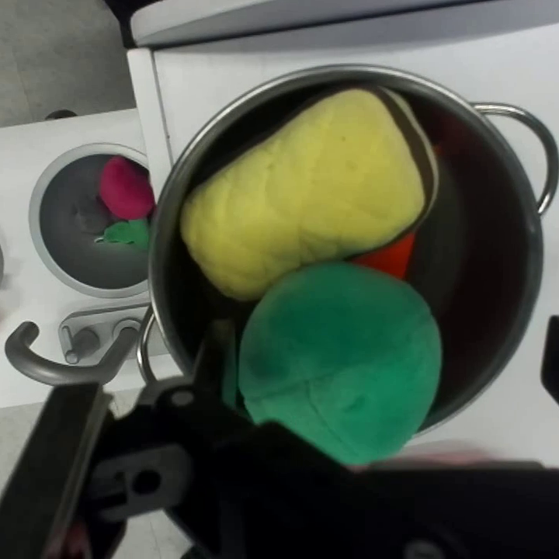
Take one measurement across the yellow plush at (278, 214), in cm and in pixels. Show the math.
Real span: about 7.6 cm
Endpoints: (197, 263), (406, 140)
Span in the image = sqrt((406 - 197)^2 + (263 - 140)^2) = 243 px
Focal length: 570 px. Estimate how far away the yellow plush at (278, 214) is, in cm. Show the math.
Depth = focal length * real span / span in the image = 570 * 7.6 / 243 = 17.8 cm
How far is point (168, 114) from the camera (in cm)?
21.7
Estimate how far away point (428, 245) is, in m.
0.217
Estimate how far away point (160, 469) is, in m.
0.115
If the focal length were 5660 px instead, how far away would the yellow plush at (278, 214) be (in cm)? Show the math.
Depth = focal length * real span / span in the image = 5660 * 7.6 / 243 = 177.0 cm
